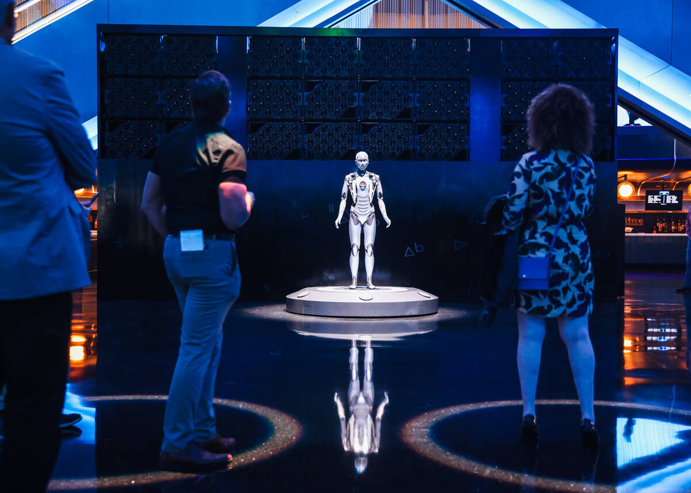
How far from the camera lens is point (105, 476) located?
2.47 meters

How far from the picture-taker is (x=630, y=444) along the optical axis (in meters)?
2.85

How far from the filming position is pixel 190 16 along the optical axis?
11953 mm

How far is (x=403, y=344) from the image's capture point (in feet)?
17.9

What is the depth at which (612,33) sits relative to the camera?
8.97 m

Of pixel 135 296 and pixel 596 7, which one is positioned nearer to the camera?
pixel 135 296

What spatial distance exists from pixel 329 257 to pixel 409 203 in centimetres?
135

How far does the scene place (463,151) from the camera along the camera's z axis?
30.0ft

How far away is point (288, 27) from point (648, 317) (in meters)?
6.03

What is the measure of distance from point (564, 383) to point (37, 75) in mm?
3480

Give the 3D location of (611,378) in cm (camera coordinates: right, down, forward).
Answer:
(173, 86, 424)

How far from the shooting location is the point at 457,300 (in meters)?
9.11

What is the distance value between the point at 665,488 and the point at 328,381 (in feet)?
7.07

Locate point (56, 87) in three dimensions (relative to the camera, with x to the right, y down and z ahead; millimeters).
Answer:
(-759, -419, 1712)

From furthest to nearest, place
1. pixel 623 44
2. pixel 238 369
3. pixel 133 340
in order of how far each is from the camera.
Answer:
pixel 623 44, pixel 133 340, pixel 238 369

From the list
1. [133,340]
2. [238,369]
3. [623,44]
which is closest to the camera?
[238,369]

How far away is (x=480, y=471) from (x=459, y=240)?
6.66 meters

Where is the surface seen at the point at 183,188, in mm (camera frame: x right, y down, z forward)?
(-614, -221, 2477)

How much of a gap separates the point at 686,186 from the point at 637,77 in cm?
981

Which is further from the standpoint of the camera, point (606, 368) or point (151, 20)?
point (151, 20)

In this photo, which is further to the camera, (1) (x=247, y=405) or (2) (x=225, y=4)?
(2) (x=225, y=4)

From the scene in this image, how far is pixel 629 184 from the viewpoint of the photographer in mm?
18078

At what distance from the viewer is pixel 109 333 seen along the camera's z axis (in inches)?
243
